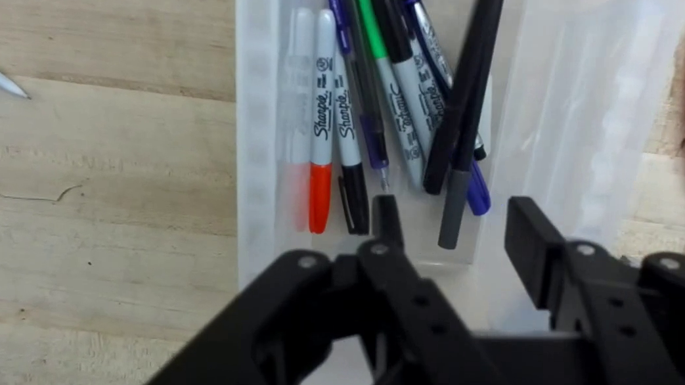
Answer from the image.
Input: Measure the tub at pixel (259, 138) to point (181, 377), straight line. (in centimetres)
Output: Around 10.3 cm
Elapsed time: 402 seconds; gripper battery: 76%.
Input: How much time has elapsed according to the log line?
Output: The elapsed time is 402 seconds.
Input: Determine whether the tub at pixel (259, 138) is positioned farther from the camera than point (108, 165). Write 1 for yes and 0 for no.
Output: 0
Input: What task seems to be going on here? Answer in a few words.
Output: Picking up or sorting markers and pens
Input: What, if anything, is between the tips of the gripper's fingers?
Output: The gripper's fingers are open and nothing is held between their tips.
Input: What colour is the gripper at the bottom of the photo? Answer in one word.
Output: Black
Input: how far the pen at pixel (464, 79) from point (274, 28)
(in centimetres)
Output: Around 13.1 cm
